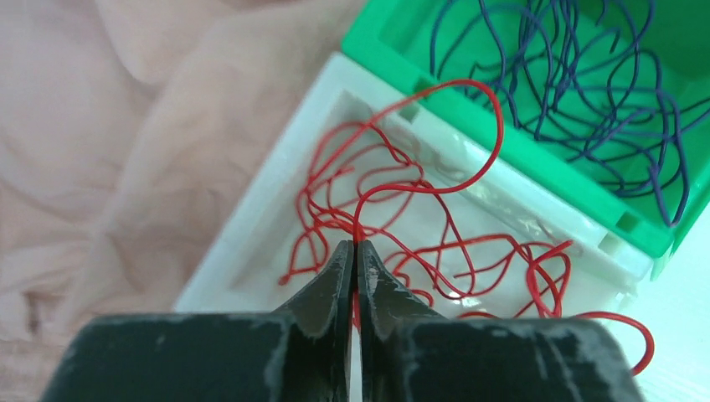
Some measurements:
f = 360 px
### How far away from the viewer does the surface at column 352, row 248 sit? [meters] No need to be exact.
0.13 m

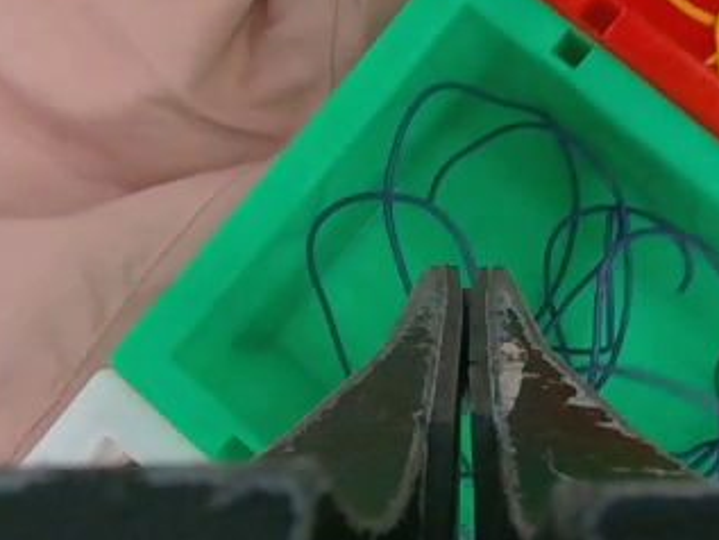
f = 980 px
### How far away from the viewer does the surface at column 379, row 482 sit? [meters] No need to be exact.
0.08 m

